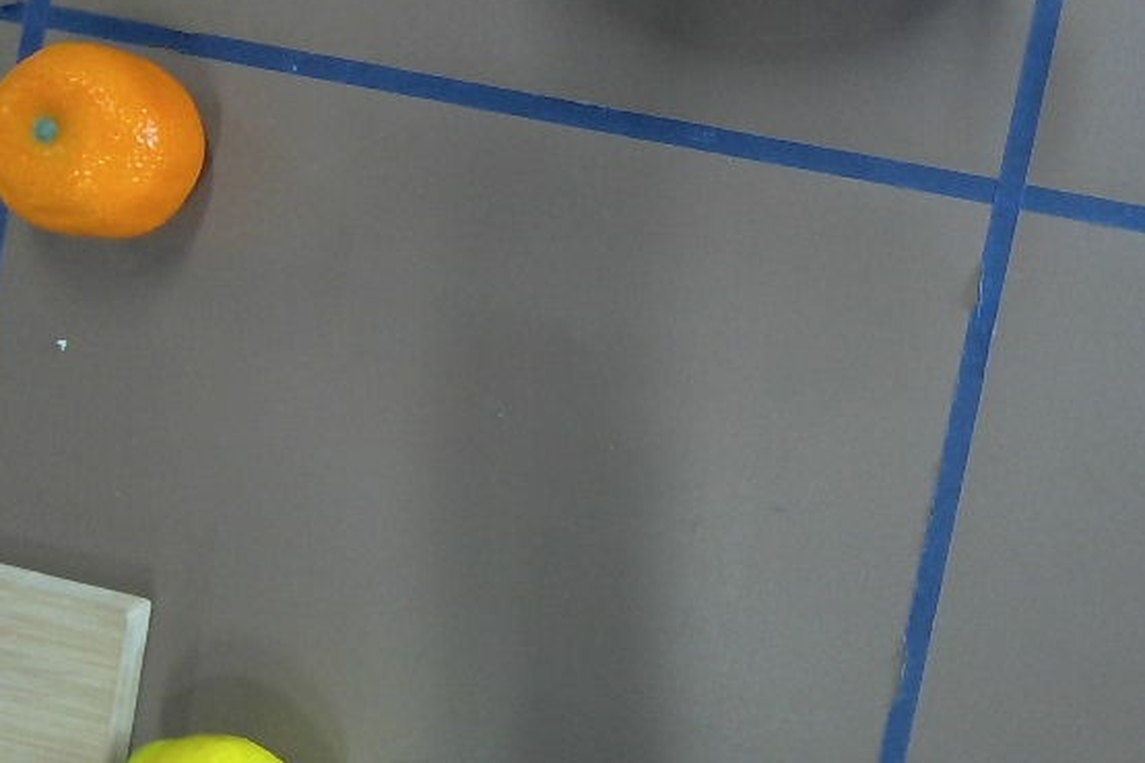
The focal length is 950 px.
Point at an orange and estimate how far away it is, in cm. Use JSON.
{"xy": [95, 145], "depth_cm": 34.0}
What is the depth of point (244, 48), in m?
0.39
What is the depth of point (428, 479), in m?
0.39
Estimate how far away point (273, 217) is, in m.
0.39
